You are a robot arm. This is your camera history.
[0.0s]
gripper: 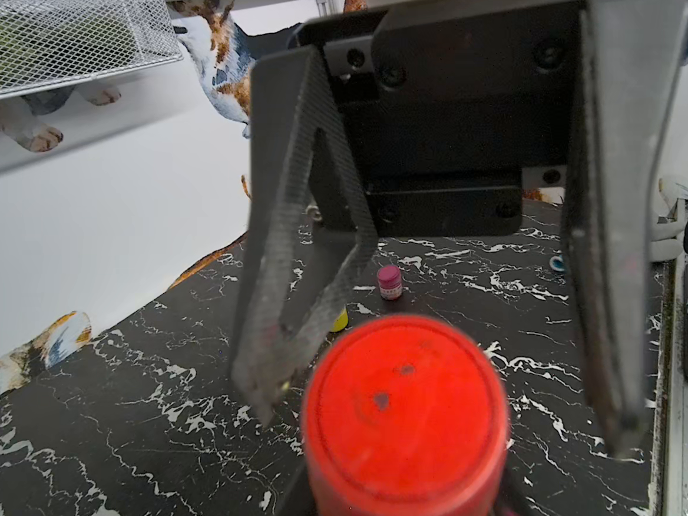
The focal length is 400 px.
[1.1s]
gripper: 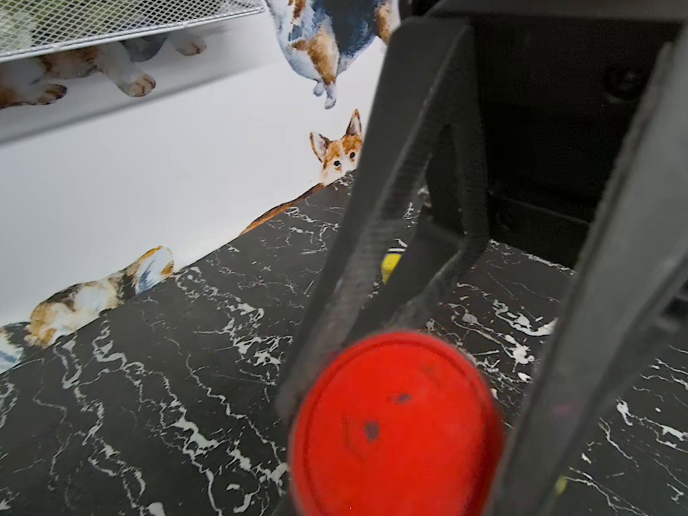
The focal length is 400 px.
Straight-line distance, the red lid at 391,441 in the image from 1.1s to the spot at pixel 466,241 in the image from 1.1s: 6.5 cm.
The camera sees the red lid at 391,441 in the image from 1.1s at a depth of 5.8 cm.
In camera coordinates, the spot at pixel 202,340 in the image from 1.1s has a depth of 54.2 cm.
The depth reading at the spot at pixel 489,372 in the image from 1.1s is 40.2 cm.
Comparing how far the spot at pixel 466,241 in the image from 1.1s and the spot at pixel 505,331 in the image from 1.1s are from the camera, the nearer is the spot at pixel 466,241 in the image from 1.1s.
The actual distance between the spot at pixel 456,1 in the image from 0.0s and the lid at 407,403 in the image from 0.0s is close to 8.9 cm.
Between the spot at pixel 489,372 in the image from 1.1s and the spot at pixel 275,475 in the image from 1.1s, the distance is 21.9 cm.
